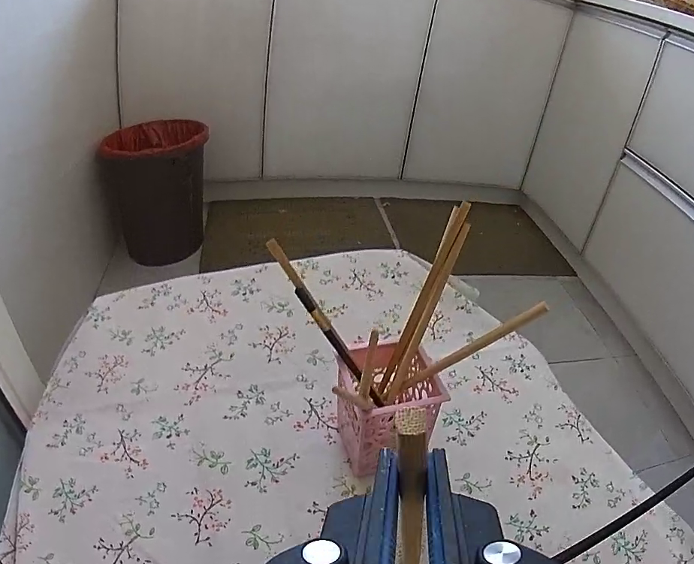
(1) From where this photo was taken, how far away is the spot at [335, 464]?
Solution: 40.6 cm
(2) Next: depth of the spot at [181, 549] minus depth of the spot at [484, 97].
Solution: -88.7 cm
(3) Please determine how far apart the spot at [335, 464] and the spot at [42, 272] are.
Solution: 65.1 cm
